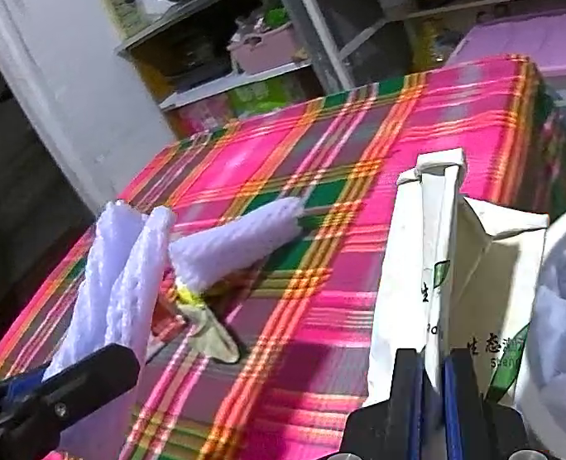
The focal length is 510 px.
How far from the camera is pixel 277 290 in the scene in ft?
1.186

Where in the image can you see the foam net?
(121,279)

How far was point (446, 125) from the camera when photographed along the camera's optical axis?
0.426 meters

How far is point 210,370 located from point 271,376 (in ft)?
0.180

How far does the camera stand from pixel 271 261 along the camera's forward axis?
397mm

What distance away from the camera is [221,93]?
1.556 metres

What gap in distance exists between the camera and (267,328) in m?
0.335

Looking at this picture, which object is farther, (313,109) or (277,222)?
(313,109)

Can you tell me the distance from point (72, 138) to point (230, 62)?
0.553 m

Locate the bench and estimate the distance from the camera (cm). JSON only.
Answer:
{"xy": [282, 360], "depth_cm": 30.1}

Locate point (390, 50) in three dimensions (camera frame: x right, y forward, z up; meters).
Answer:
(0.294, 1.408, 0.527)

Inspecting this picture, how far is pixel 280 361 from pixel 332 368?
0.125 feet

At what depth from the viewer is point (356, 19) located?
50.37 inches

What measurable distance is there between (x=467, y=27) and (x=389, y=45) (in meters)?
0.233

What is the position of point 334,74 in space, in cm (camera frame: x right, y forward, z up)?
(11.7, 122.7, 38.7)

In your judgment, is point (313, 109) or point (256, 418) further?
point (313, 109)

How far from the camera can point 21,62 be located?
137.0 cm

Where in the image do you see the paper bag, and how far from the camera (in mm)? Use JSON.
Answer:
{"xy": [430, 252], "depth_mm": 127}

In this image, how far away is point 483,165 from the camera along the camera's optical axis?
35.1cm

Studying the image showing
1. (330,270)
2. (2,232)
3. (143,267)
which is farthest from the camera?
(2,232)
